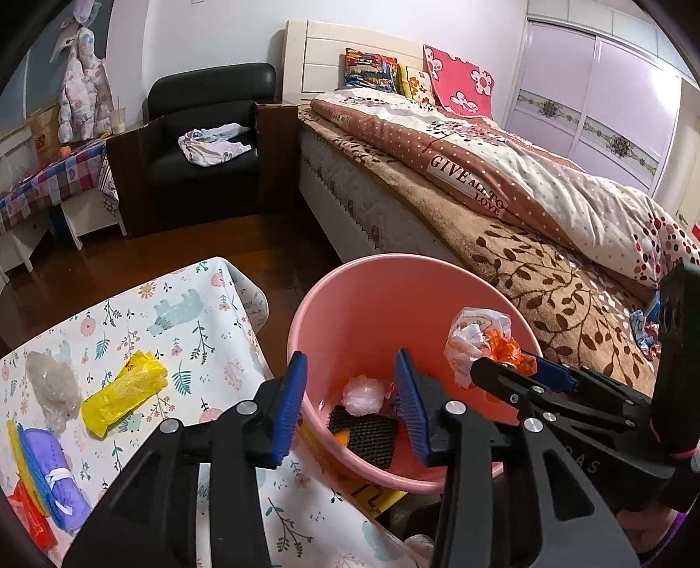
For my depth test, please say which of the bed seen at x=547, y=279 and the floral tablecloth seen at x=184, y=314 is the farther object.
In this photo, of the bed and the floral tablecloth, the more distant one is the bed.
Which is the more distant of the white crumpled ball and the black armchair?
Between the white crumpled ball and the black armchair, the object deeper in the scene is the black armchair.
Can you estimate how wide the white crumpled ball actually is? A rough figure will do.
Measured across, the white crumpled ball comes to 60 mm.
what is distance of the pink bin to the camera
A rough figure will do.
The depth of the pink bin is 230 mm.
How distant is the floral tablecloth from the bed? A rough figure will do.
A straight line from the bed to the floral tablecloth would be 463 mm long.
